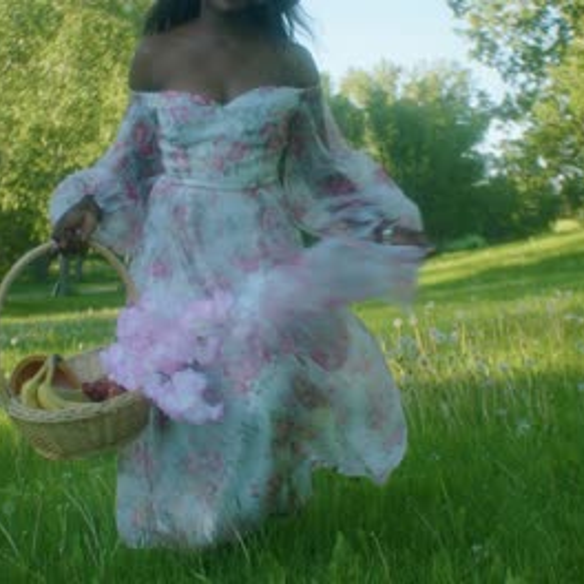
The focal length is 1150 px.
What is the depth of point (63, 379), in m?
3.271
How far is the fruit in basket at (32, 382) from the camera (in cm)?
329.5
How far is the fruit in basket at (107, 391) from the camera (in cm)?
341.3
